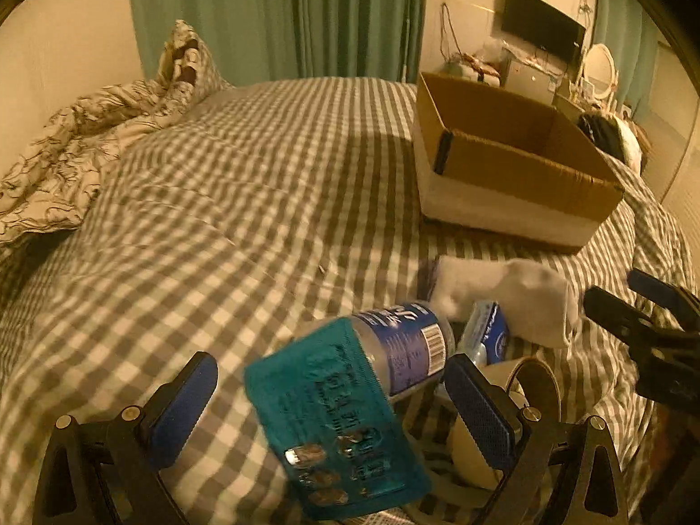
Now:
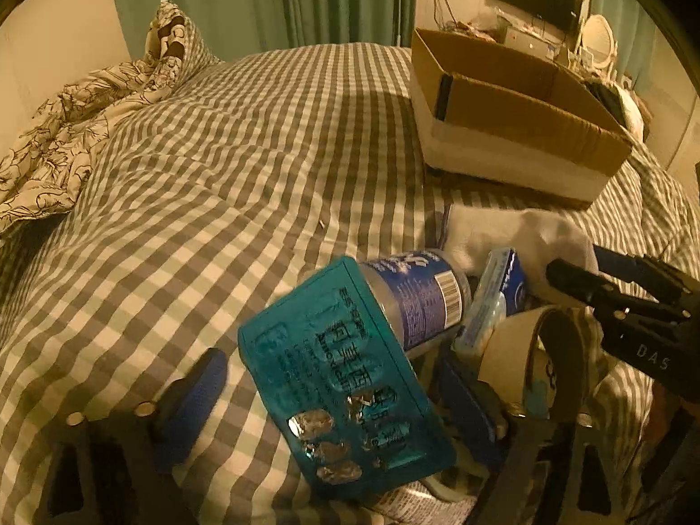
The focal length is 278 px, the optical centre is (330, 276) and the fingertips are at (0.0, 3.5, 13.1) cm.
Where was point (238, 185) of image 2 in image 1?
[244, 225]
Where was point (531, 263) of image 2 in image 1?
[513, 312]
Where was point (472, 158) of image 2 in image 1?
[467, 210]
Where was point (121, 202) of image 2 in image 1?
[132, 235]
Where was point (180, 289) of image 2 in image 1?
[192, 331]
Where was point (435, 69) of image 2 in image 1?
[437, 123]
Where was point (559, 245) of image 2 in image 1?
[541, 292]
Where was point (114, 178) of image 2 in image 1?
[124, 205]
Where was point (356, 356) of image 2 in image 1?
[348, 402]
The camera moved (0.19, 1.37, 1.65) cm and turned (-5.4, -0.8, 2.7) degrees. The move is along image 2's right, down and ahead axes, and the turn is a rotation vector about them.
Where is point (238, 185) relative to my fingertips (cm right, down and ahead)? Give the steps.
Match in image 1: (244, 225)
Lens distortion: too large to triangulate
Depth by eye ≈ 22.9 cm
Right of the camera ≈ -8.2 cm
Down from the camera ≈ -8.1 cm
From the fingertips = (right, down, depth) − fingertips = (-8.2, -8.1, 22.9) − (0.0, 3.5, 13.1) = (-8.2, -11.6, 9.8) cm
Between the fingers? no
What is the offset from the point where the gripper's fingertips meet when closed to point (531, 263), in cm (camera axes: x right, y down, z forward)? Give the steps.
Match in image 1: (513, 312)
Lens distortion: too large to triangulate
Depth by eye ≈ 14.6 cm
Right of the camera ≈ 13.1 cm
Down from the camera ≈ -0.9 cm
From the fingertips = (right, down, depth) − fingertips = (13.1, -0.9, 14.6) − (0.0, 3.5, 13.1) = (13.1, -4.4, 1.5) cm
Between the fingers? no
